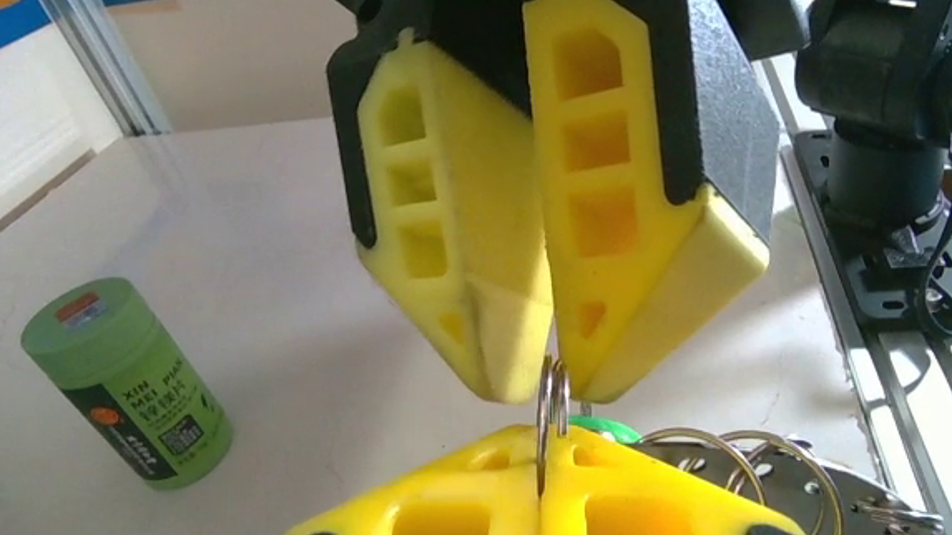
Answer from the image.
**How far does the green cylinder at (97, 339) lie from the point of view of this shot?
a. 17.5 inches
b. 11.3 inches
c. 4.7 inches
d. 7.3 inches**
b

